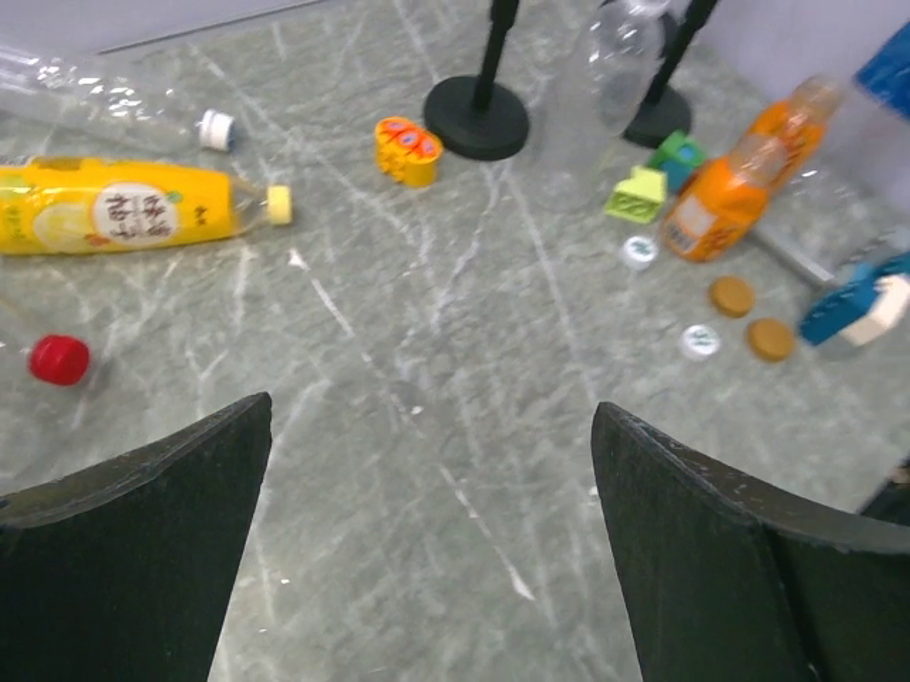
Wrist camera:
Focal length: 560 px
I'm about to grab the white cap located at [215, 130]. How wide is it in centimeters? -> about 2.8 cm
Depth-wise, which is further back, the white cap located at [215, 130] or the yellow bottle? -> the white cap
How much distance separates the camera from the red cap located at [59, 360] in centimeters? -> about 34.3 cm
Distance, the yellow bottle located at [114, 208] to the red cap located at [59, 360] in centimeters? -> about 11.5 cm
